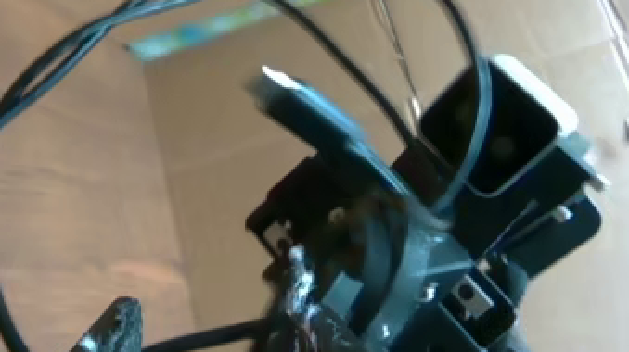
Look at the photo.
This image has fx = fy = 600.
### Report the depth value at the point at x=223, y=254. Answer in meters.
1.008

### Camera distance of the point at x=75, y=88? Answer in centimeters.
81.0

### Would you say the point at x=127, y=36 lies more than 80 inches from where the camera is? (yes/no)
no

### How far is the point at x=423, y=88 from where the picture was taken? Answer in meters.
0.978

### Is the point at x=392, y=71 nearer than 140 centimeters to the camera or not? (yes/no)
yes

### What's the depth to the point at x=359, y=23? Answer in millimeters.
1009

